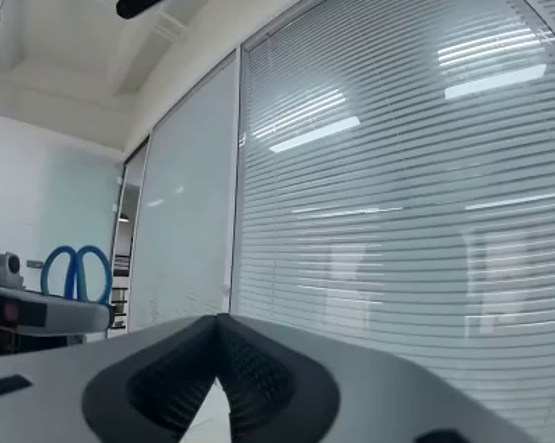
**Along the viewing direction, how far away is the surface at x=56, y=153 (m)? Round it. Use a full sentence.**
The camera sees the surface at x=56, y=153 at a depth of 1.30 m.

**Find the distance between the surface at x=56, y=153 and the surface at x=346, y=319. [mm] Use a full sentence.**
The actual distance between the surface at x=56, y=153 and the surface at x=346, y=319 is close to 2640 mm.

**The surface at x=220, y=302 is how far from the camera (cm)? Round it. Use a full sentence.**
In this image, the depth of the surface at x=220, y=302 is roughly 73 cm.

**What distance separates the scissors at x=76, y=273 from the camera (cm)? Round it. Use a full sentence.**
The camera is separated from the scissors at x=76, y=273 by 12 cm.

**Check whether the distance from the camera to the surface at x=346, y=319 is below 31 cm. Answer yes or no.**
no

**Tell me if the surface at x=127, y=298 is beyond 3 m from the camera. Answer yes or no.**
no

